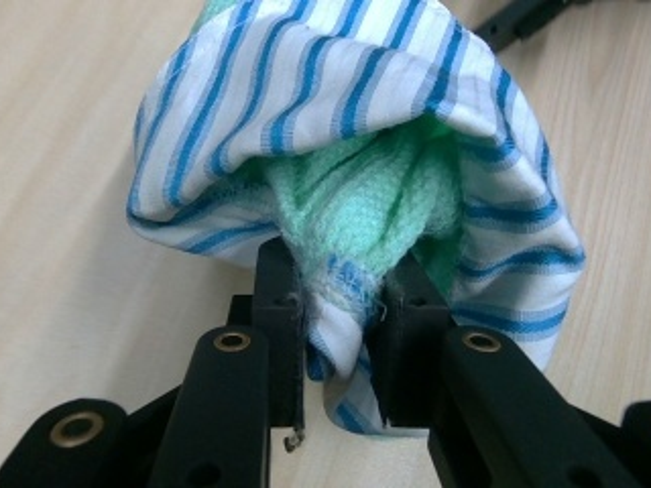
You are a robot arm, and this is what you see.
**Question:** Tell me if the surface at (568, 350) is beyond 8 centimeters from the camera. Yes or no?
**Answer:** Yes

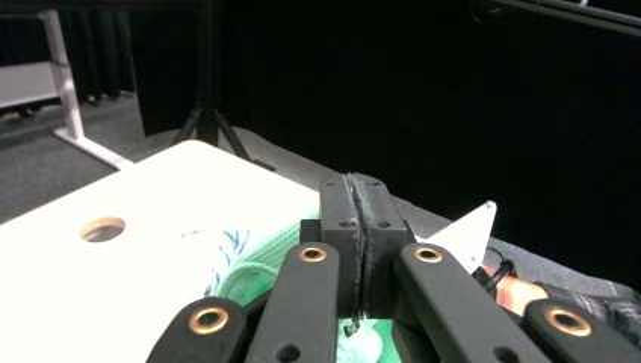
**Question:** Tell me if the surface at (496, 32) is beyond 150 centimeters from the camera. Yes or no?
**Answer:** No

